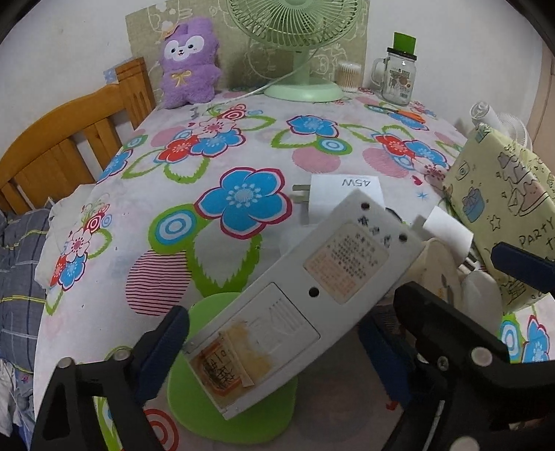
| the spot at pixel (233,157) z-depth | 24.8 centimeters |
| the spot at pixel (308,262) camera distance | 9.3 centimeters |
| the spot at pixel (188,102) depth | 41.8 centimeters |
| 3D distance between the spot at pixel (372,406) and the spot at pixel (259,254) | 12.6 centimeters |
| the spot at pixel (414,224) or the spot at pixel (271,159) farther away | the spot at pixel (271,159) |
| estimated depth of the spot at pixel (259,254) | 15.9 centimeters |
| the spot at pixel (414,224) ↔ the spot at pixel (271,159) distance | 16.0 centimeters |
